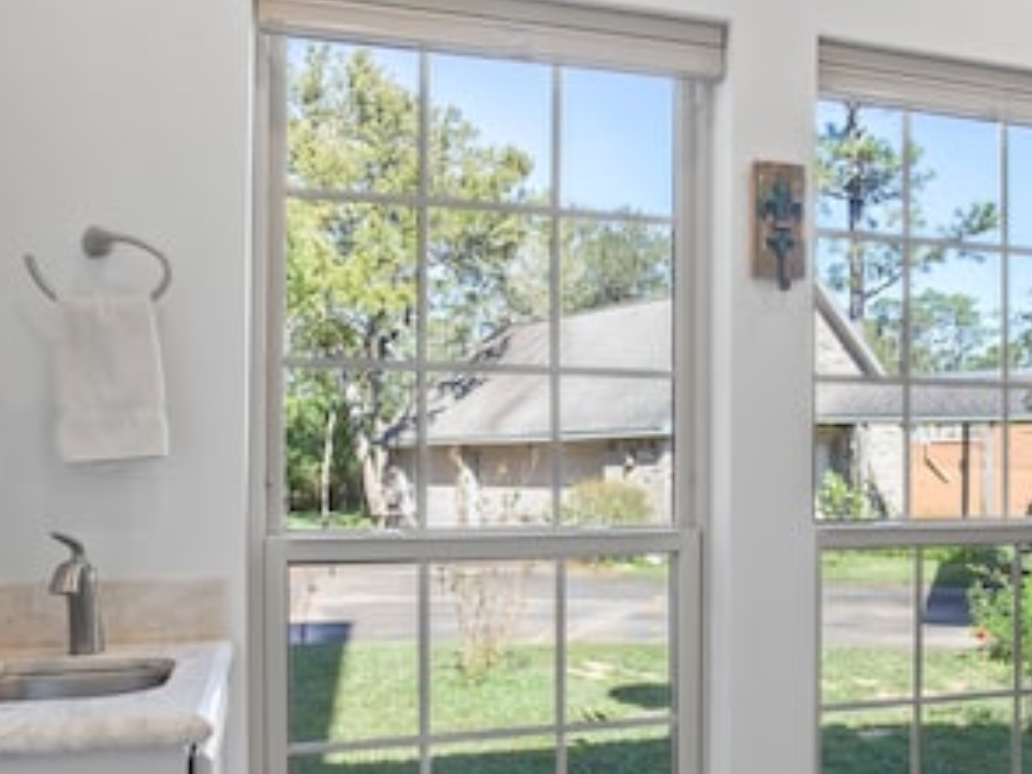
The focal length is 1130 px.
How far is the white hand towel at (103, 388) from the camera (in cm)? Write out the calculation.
Edge pixels: (109, 292), (109, 462)
Actual span ≈ 27.9 cm
Apparent span = 462 - 292 = 170 px
Depth = focal length × actual span / apparent span = 1130 × 27.9 / 170 = 185.5 cm
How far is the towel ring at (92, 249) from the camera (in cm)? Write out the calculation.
Edge pixels: (24, 261), (171, 264)
Actual span ≈ 24.8 cm
Apparent span = √((171 - 24)² + (264 - 261)²) = 147 px
Depth = focal length × actual span / apparent span = 1130 × 24.8 / 147 = 190.6 cm
